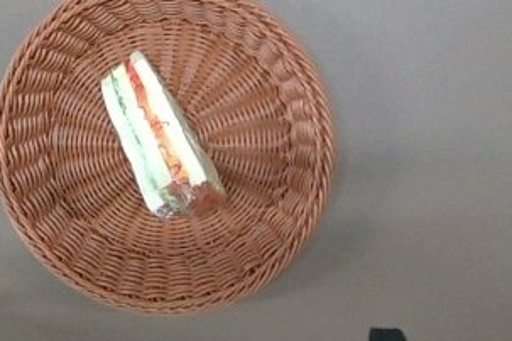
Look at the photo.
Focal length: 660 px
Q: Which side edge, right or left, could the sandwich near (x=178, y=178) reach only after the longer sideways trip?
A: right
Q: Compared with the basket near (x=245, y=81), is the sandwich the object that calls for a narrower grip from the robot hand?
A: yes
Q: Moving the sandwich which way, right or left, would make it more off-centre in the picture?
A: left
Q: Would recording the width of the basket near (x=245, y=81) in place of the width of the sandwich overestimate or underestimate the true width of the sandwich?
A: overestimate
